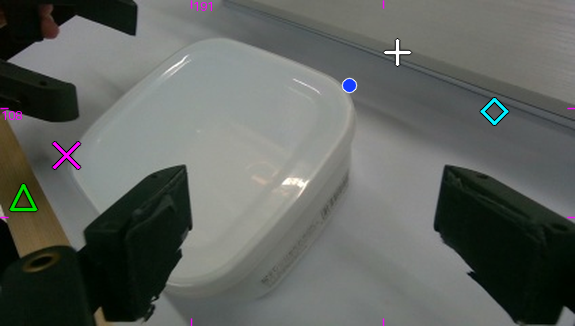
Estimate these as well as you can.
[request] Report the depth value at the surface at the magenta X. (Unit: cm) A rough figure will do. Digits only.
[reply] 25
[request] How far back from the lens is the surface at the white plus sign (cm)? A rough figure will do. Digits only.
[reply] 21
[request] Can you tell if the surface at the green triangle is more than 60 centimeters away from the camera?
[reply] no
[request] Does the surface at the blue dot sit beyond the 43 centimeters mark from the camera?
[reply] no
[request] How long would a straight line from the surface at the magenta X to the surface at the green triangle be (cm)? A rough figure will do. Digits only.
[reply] 4
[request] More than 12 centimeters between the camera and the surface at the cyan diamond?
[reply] yes
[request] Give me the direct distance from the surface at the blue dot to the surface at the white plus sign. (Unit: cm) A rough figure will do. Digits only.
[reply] 4
